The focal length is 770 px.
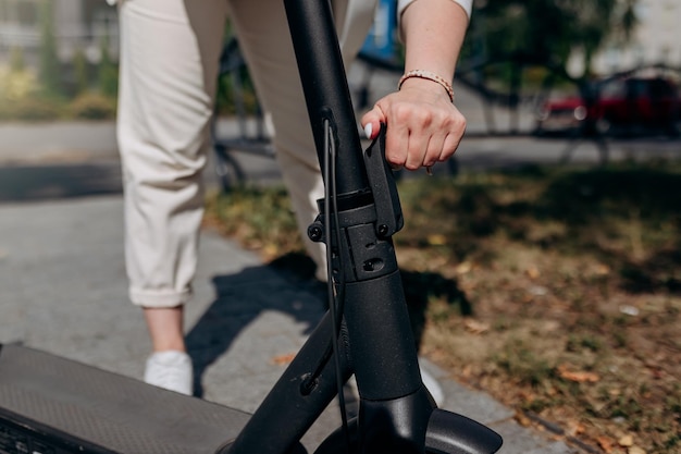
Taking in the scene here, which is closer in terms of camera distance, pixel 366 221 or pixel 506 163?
pixel 366 221

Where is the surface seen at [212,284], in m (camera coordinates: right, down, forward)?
(-0.56, 0.25, 3.37)

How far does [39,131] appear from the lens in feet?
52.2

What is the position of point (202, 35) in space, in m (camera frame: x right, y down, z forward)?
(-0.35, -0.48, 1.95)

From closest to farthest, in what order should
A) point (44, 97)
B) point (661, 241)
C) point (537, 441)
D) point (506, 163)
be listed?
1. point (537, 441)
2. point (661, 241)
3. point (506, 163)
4. point (44, 97)

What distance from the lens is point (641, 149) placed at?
11.4m

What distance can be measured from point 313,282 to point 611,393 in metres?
1.48

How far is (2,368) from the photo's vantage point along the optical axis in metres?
1.91

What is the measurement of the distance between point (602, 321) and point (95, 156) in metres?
8.88

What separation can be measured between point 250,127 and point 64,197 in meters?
7.20

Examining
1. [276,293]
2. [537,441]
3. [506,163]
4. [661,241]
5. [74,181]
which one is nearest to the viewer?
[537,441]

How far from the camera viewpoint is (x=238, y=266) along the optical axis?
3.69 meters

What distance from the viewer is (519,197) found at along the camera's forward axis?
518 cm

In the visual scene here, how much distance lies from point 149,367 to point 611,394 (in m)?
1.27

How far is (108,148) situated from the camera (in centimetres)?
1188

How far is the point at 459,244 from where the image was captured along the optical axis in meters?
3.91

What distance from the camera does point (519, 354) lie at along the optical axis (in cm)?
243

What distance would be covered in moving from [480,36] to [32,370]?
11.0m

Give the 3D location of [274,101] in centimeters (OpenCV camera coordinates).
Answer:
(-19, -36, 218)

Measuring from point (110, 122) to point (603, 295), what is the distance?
57.1 feet

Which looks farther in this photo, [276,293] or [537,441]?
[276,293]

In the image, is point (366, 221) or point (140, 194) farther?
point (140, 194)

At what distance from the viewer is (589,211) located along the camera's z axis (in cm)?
464
